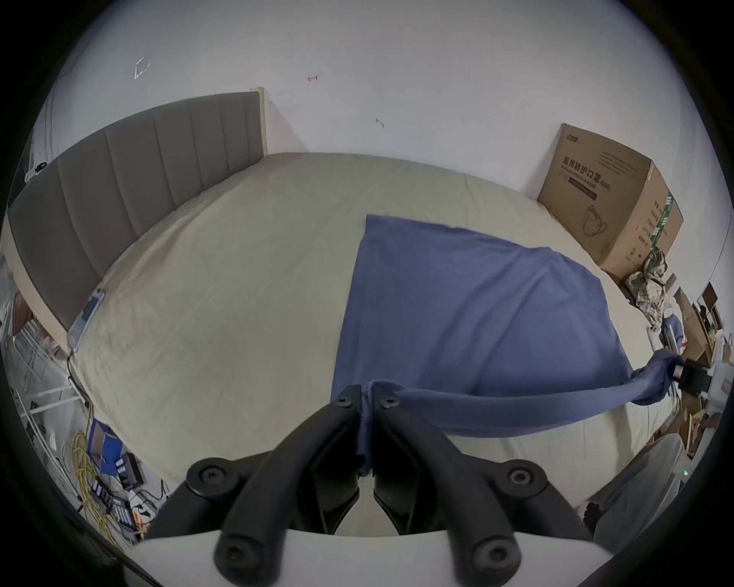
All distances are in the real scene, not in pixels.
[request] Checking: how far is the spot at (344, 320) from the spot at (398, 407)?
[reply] 18.1 centimeters
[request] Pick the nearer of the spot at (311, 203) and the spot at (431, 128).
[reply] the spot at (311, 203)
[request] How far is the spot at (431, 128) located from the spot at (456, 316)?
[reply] 95.7 centimeters
